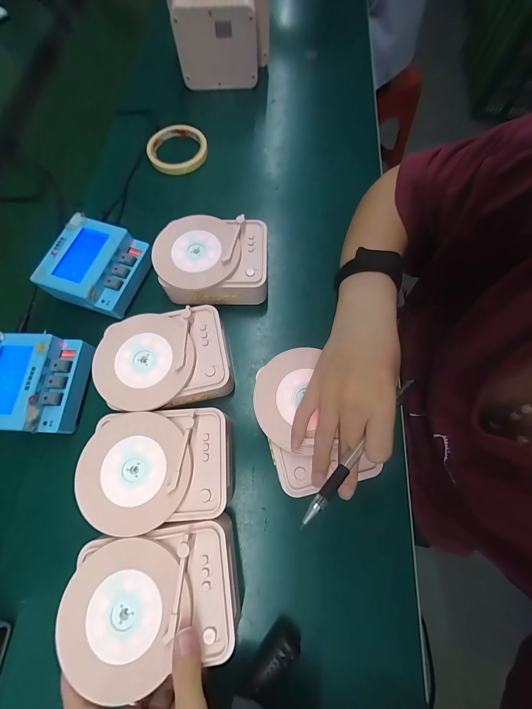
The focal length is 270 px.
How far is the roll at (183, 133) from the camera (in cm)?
43.8
